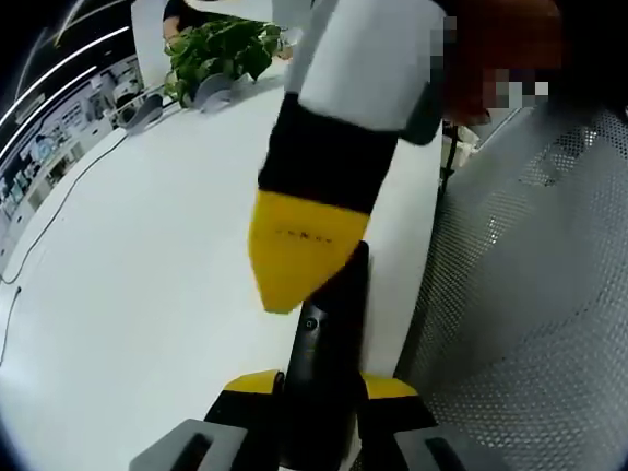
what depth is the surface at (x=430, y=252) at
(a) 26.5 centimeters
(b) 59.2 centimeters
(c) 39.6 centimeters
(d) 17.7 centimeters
d
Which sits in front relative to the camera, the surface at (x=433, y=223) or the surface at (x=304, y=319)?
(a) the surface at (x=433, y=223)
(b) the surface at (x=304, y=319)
b
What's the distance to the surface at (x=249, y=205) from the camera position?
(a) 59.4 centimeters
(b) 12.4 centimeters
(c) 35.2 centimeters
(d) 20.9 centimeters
d
